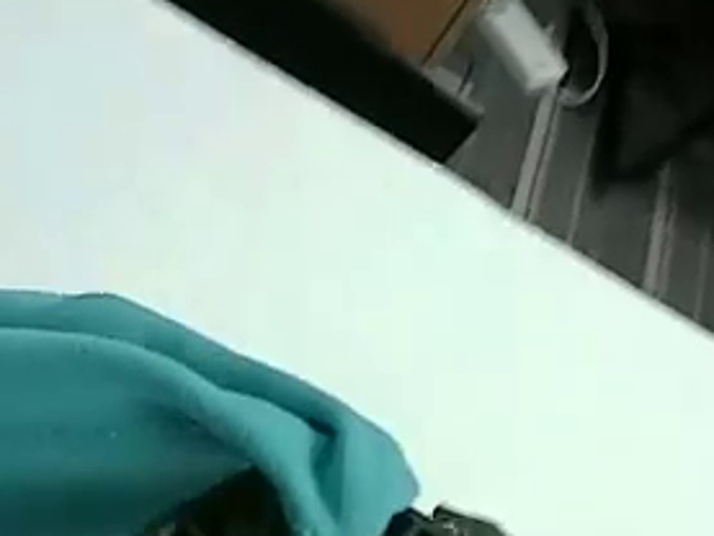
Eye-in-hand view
- How far off is the spot at <349, 372> from the spot at <274, 27>, in centimeters?
- 73.3 centimeters.
- Which is closer: the spot at <591, 302>, the spot at <274, 27>?
- The spot at <591, 302>.
- Please determine how far apart the spot at <607, 498> and the spot at <591, 302> are. [centimeters]
- 10.2 centimeters.
- Of the spot at <686, 158> and the spot at <472, 459>, which lies nearer to the camera?
- The spot at <472, 459>.
- Is the spot at <349, 372> nearer to the camera than the spot at <393, 197>, or the other way round?
- The spot at <349, 372>.
